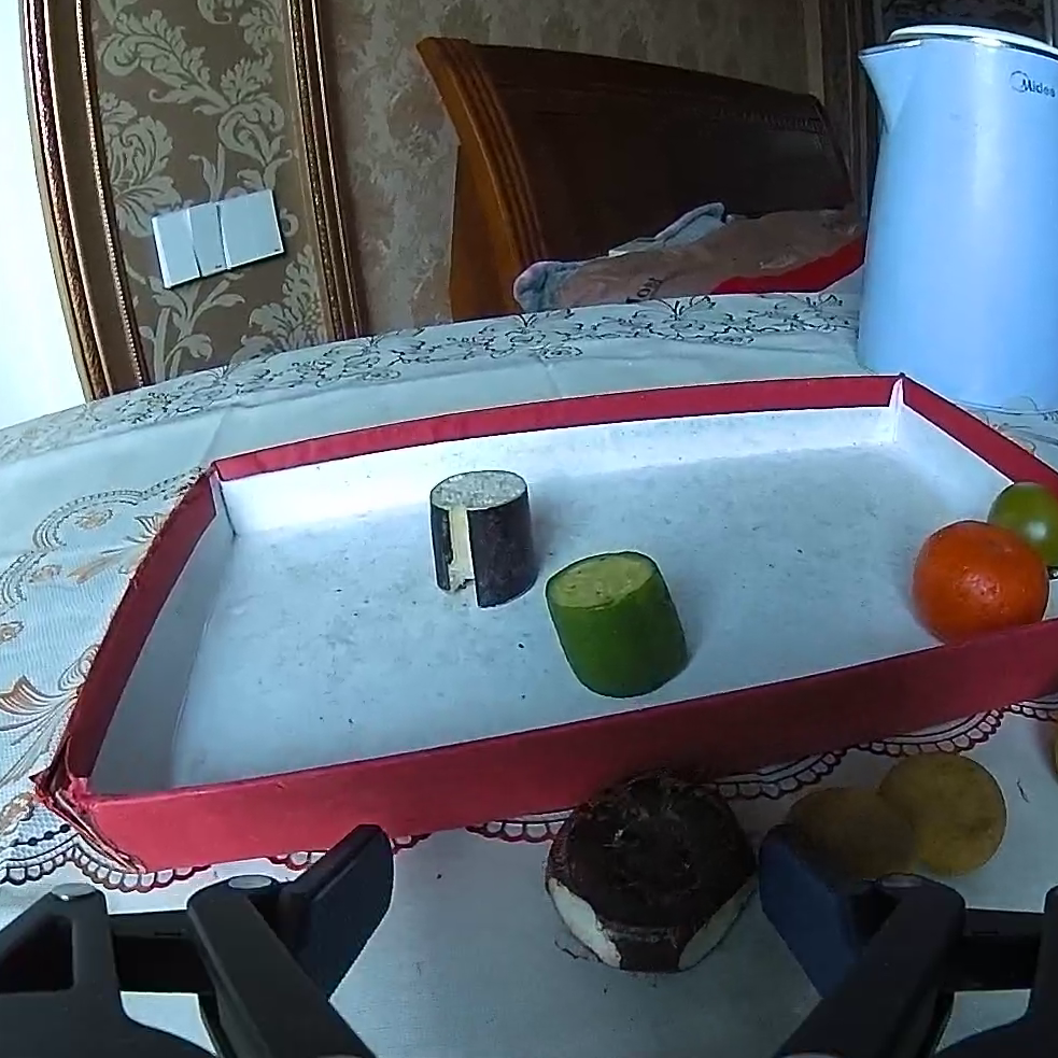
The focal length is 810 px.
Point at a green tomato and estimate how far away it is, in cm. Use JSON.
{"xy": [1033, 521], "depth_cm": 24.6}
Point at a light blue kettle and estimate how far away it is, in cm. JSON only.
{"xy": [990, 220], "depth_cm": 36.6}
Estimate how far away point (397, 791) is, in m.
0.170
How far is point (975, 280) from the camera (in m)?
0.386
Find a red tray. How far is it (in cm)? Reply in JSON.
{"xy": [479, 781], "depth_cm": 17.4}
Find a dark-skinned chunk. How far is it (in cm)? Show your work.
Pixel: (651, 878)
Edges: (565, 926), (740, 826)
Size in pixels = sqrt((740 - 565)^2 + (926 - 826)^2) = 202 px
True size: about 4.0 cm
Distance from the camera = focal length * true size / size in pixels = 810 * 4.0 / 202 = 16.0 cm
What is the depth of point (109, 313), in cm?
73.4
